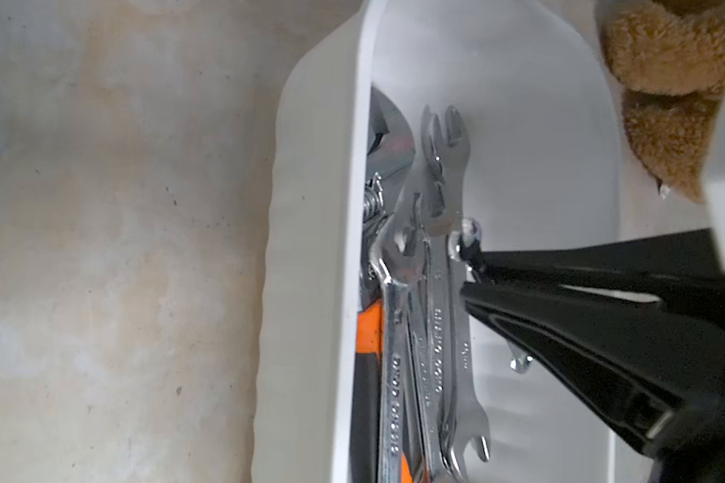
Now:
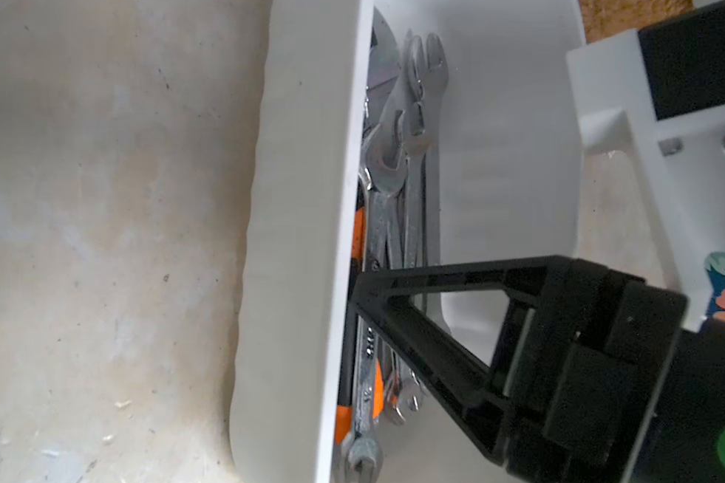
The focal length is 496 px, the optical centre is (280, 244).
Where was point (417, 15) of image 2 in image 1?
[433, 91]
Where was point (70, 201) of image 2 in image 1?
[81, 328]
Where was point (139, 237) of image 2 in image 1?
[150, 354]
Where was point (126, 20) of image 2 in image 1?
[133, 146]
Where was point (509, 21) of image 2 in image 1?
[528, 95]
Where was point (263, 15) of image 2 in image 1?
[270, 117]
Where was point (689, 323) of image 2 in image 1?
moved
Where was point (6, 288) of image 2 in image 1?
[20, 421]
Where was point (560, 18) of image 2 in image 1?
[583, 91]
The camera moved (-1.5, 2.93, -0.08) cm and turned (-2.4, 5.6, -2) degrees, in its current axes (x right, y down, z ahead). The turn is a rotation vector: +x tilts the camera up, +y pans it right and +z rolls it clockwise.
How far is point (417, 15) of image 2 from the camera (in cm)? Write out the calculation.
Match in image 1: (433, 91)
Lens distortion: small, but non-square pixels can throw off triangulation
Depth ≈ 24.5 cm
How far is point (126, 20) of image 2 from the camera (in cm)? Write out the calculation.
Match in image 1: (133, 146)
Lens distortion: small, but non-square pixels can throw off triangulation
Depth ≈ 16.6 cm
